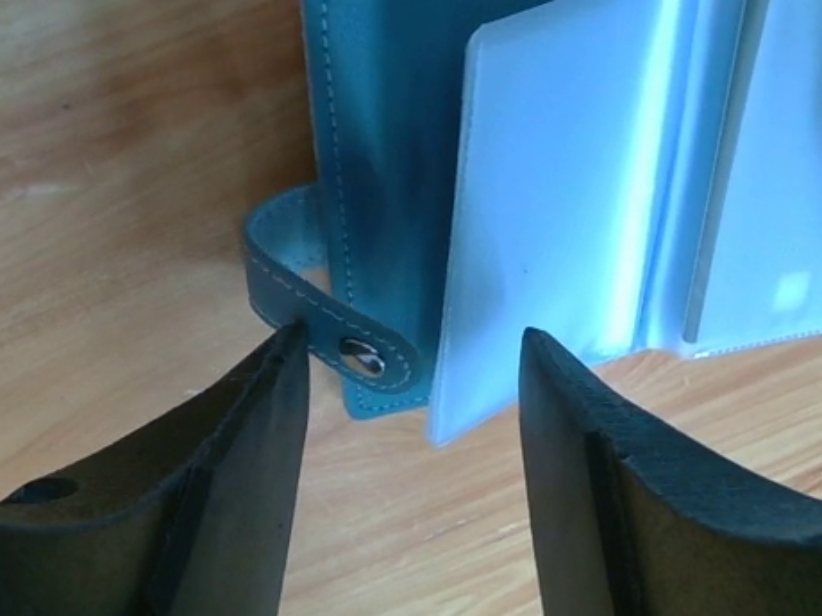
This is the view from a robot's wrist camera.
end effector tip to the card holder at (x=644, y=118) distance	6.3 cm
